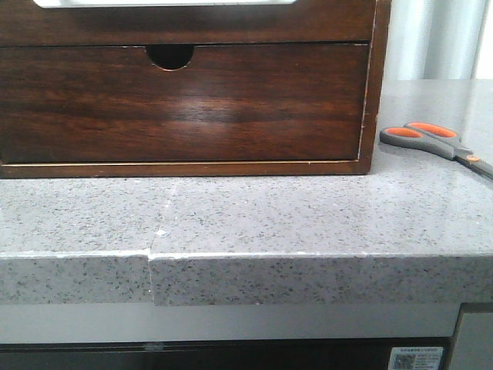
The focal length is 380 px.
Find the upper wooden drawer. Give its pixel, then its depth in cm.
(22, 22), 30.0 cm
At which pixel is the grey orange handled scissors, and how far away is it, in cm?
(409, 135), 43.7 cm
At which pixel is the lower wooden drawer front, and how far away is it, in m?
(60, 104), 0.325 m
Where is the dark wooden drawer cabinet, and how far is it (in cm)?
(296, 89), 31.8 cm
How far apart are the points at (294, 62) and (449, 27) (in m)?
0.692
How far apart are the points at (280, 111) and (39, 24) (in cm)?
20.4
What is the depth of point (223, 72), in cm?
31.4
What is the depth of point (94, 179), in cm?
34.6
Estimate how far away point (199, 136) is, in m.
0.334
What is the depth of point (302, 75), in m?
0.314
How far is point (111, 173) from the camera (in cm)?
34.5
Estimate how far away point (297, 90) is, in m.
0.319
